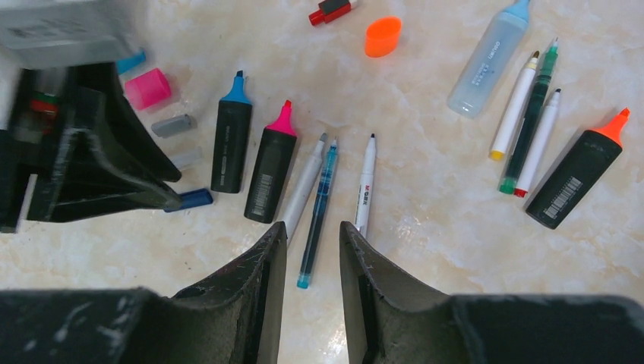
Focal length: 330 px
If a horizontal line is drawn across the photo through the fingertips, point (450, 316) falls below it.
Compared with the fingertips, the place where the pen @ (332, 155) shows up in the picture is higher.
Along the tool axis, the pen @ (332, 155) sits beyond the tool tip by 4.1 in.
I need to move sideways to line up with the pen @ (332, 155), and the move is 0.5 in right.
